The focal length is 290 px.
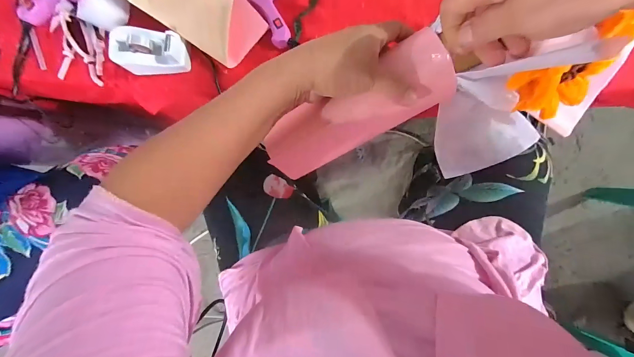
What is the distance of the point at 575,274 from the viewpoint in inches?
35.34

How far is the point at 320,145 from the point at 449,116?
0.140 metres

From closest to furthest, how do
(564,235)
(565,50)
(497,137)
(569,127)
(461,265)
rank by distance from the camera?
(565,50), (497,137), (461,265), (569,127), (564,235)

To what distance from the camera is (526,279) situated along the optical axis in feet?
1.202

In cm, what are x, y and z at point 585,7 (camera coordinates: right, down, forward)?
(13.4, -8.6, 14.3)

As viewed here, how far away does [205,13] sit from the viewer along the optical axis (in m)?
0.390

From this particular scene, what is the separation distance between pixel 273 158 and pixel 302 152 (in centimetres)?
3.2

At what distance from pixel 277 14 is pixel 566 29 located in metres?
0.354

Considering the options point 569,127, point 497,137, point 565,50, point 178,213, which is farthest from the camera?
point 569,127

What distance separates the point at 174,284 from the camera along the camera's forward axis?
0.684 ft

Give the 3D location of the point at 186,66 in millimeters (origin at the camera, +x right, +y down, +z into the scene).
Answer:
(-197, -168, 432)

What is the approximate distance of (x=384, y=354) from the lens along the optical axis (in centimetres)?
19.2

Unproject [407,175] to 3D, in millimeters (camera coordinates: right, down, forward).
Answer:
(286, -8, 904)

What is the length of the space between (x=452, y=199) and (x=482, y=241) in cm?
7.4

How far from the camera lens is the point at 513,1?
16.4 centimetres

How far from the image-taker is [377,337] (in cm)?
20.0

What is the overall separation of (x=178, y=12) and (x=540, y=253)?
0.587m

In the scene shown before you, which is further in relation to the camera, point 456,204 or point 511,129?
point 456,204

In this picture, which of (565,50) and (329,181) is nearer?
(565,50)

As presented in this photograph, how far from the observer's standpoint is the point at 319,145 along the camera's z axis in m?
0.308

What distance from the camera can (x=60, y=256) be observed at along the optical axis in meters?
0.187

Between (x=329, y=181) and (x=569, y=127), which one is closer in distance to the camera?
(x=569, y=127)

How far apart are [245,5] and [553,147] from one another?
0.960 m
